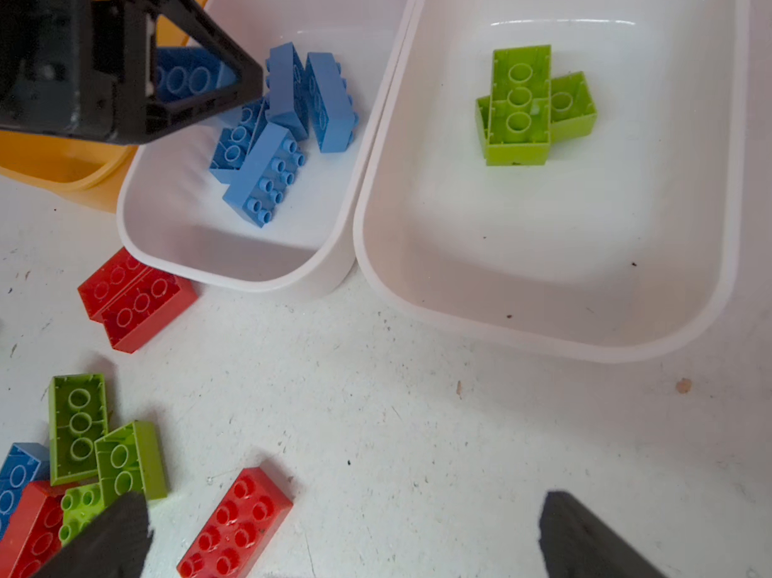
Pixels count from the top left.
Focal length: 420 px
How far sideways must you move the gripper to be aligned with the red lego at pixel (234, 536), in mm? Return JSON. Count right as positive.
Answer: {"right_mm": -56}
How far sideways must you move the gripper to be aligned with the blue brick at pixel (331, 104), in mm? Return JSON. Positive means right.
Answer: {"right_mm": -2}
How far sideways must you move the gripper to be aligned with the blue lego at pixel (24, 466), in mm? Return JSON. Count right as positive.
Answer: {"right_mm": -215}
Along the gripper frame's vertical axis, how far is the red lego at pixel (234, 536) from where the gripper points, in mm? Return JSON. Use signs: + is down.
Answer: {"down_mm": 139}
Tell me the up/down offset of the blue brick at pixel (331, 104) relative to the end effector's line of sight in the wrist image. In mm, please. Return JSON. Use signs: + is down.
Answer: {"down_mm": -53}
